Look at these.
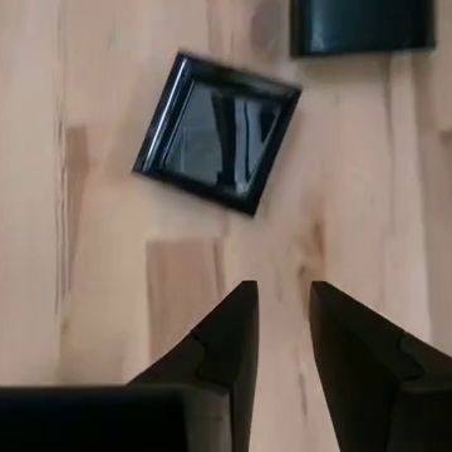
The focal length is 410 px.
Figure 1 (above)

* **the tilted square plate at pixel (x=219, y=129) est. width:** 62 millimetres.
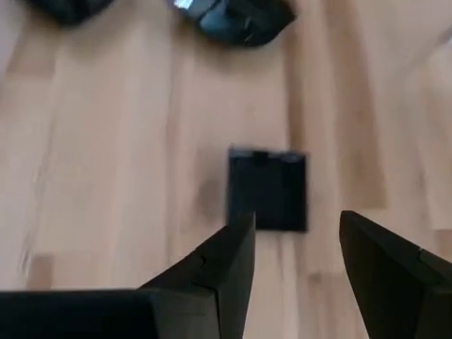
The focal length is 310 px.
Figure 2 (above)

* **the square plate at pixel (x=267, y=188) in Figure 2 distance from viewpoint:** 234 millimetres.
